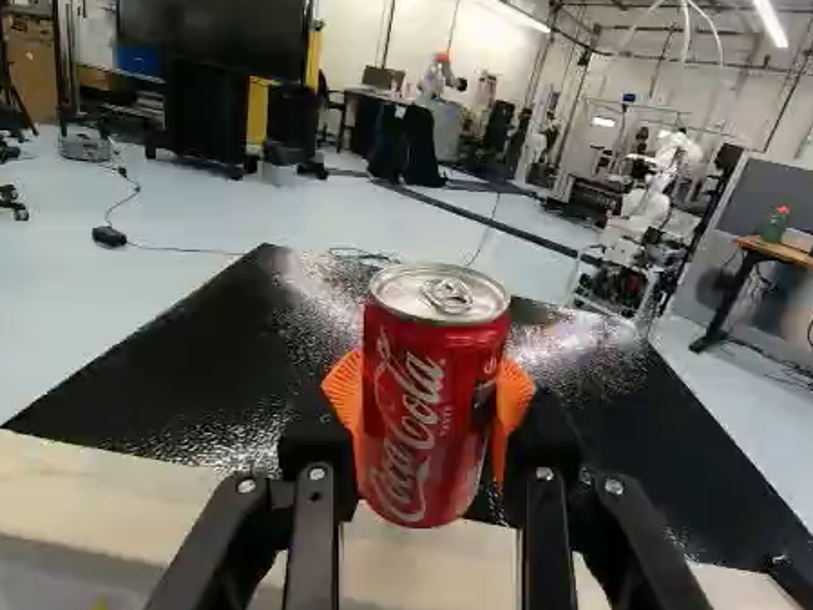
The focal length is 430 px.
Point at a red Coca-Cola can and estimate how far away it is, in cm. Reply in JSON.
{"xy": [422, 446], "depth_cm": 18.2}
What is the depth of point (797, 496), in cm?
161.2
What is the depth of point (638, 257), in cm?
273.5
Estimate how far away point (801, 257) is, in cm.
231.8
